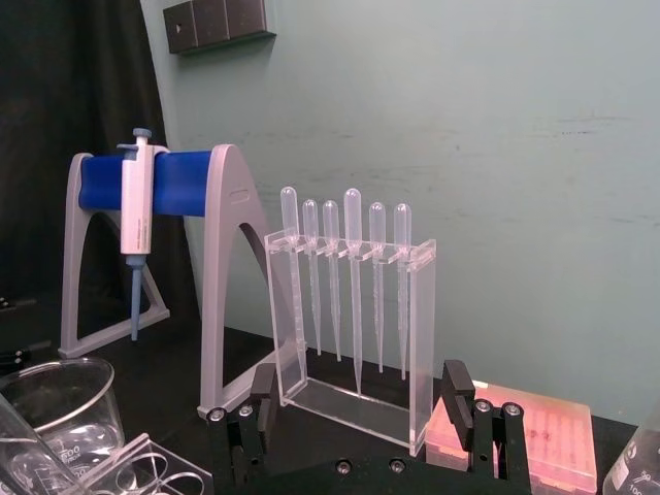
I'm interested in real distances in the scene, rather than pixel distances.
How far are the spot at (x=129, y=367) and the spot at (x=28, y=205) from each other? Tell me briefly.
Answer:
Approximately 471 millimeters.
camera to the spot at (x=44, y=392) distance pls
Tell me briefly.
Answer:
305 millimeters from the camera.
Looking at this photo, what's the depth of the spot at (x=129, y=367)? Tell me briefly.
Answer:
It's 537 millimeters away.
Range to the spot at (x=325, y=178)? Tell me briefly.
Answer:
Close to 814 millimeters.
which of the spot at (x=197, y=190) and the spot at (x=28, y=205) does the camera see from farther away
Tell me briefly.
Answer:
Looks like the spot at (x=28, y=205).
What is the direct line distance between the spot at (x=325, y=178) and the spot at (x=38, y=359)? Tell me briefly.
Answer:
Straight line: 559 millimeters.
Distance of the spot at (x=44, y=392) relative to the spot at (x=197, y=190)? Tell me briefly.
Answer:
Just about 220 millimeters.
